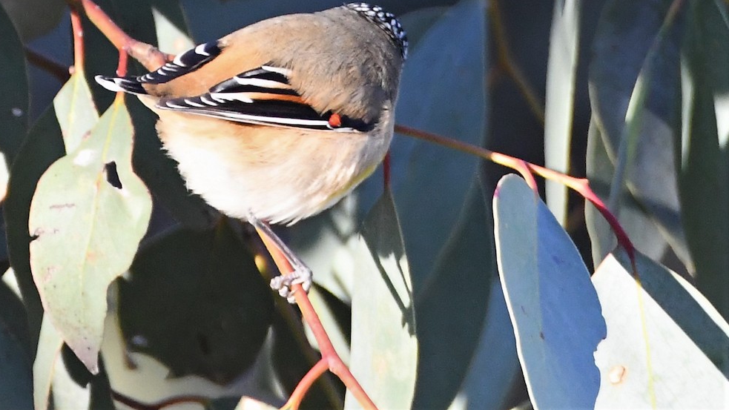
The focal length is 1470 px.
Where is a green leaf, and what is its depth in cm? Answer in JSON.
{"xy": [565, 49], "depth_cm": 43.9}
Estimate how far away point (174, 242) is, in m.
0.470
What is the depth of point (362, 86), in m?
0.454
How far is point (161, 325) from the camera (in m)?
0.467
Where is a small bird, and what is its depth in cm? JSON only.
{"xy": [279, 115], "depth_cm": 43.1}
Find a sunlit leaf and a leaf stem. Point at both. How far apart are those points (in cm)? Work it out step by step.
Sunlit leaf: at (88, 230), depth: about 38.5 cm
Leaf stem: at (525, 173), depth: about 38.9 cm
Difference in the image plane: about 11.6 cm
Depth difference = 38.9 - 38.5 = 0.4 cm
Total distance = sqrt(difference in the image plane^2 + depth difference^2) = sqrt(11.6^2 + 0.4^2) = 11.6 cm
